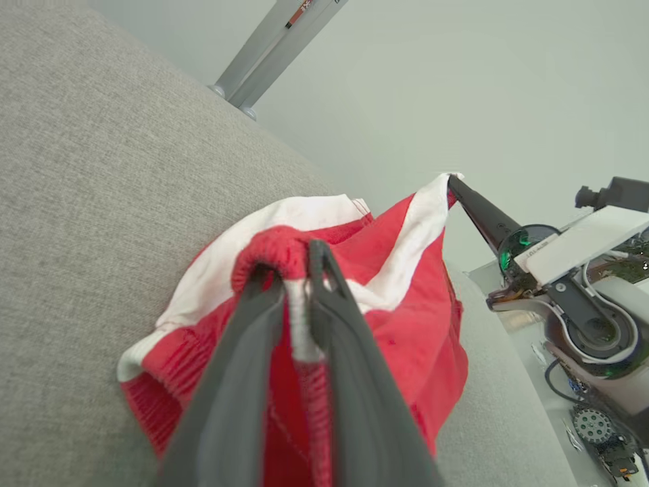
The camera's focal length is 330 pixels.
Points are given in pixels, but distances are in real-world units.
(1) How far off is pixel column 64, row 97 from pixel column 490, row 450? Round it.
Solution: 41 cm.
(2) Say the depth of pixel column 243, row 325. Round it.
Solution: 7 cm.
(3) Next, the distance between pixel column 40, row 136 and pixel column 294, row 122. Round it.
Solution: 54 cm.
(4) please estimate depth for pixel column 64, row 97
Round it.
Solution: 14 cm.
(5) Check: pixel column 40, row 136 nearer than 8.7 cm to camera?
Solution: No.
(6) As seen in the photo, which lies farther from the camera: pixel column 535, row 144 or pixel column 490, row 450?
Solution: Pixel column 535, row 144.
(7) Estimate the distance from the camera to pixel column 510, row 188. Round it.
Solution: 88 cm.
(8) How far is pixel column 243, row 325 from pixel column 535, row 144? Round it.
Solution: 89 cm.
